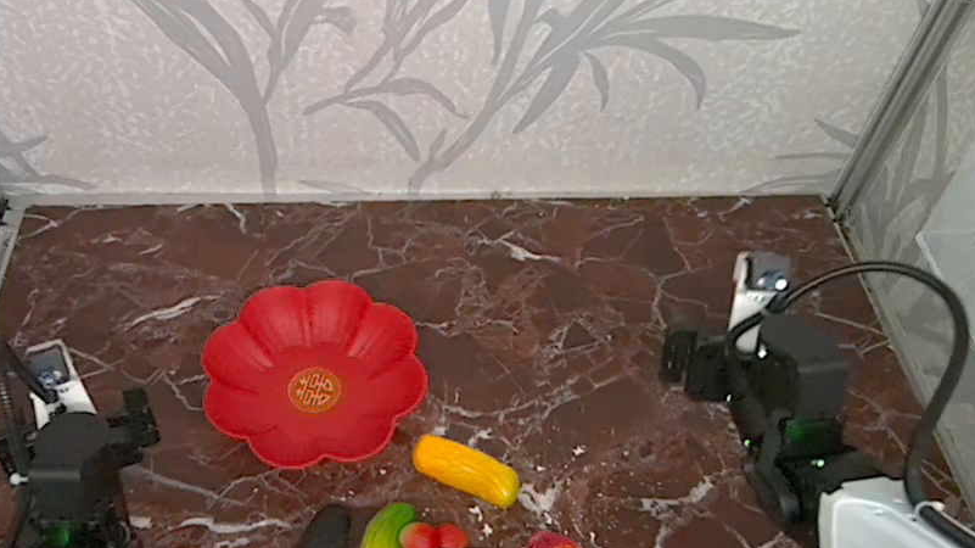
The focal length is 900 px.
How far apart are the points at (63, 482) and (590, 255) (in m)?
0.753
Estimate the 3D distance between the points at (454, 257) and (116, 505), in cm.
59.1
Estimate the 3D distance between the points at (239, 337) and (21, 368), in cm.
35.0
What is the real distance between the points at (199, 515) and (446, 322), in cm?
37.7
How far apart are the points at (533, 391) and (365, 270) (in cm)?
27.0
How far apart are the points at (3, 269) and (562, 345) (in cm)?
72.9
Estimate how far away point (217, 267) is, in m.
1.171
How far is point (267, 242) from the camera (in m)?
1.199
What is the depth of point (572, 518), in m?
0.948
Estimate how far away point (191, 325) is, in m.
1.106
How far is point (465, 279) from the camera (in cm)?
115.8
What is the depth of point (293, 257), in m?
1.183
